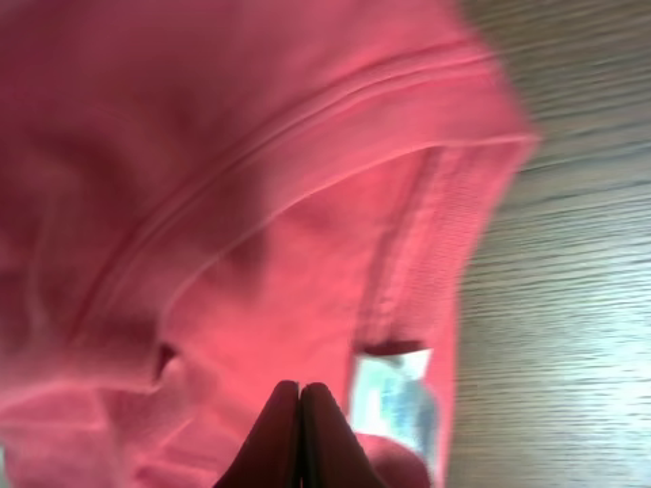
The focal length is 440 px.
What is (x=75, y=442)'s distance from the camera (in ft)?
0.716

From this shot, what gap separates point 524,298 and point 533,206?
0.034 meters

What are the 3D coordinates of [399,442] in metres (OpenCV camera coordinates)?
(0.030, 0.081, 0.182)

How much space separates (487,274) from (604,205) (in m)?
0.043

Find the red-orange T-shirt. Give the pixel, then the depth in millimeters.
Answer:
(210, 204), 166 millimeters

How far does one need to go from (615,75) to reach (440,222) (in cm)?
6.7

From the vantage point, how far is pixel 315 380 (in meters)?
0.186

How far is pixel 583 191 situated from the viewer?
0.148 metres

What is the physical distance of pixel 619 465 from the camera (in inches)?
7.09

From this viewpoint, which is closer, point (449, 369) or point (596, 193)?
point (596, 193)

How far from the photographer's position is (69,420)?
210 millimetres

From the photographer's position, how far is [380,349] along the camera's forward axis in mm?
176

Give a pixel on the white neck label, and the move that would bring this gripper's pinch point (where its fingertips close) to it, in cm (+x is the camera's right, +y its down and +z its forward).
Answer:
(392,387), offset (3.2, 2.3, 8.3)

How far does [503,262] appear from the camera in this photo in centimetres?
16.0

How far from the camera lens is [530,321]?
16.6 cm

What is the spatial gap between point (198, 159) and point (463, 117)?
0.094 meters

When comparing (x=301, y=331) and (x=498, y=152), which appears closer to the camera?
(x=498, y=152)

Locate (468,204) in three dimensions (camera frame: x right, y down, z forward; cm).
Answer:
(4.9, -1.4, 15.4)

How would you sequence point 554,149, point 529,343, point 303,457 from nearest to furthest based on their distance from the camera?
point 303,457, point 554,149, point 529,343
